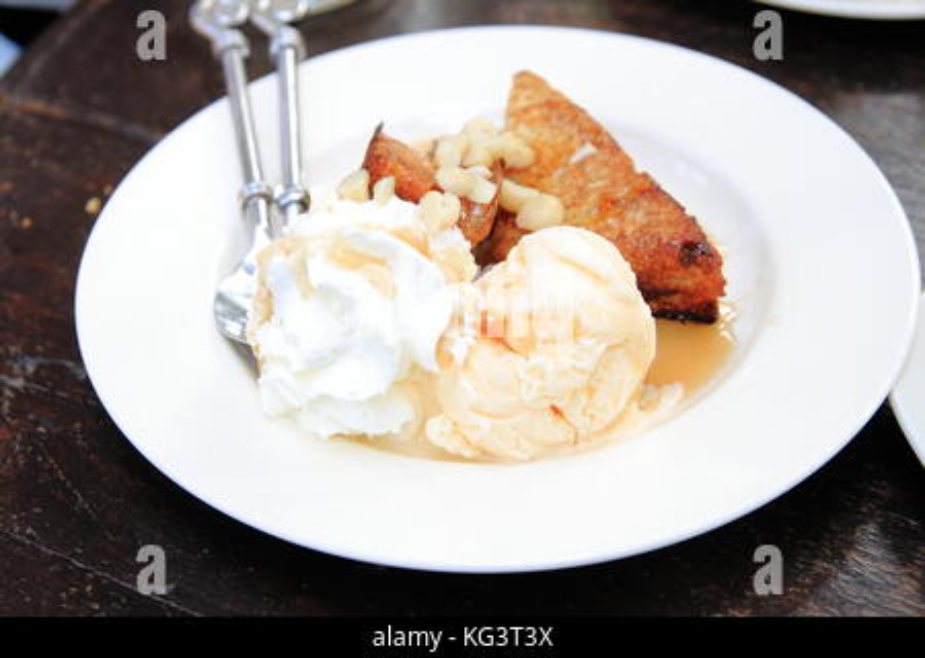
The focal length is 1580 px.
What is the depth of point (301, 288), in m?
0.447
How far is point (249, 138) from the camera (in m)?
0.554
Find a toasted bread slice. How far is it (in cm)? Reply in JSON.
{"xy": [611, 202], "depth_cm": 51.9}
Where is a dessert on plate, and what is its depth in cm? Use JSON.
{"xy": [492, 323], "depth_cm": 44.7}
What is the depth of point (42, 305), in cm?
53.6
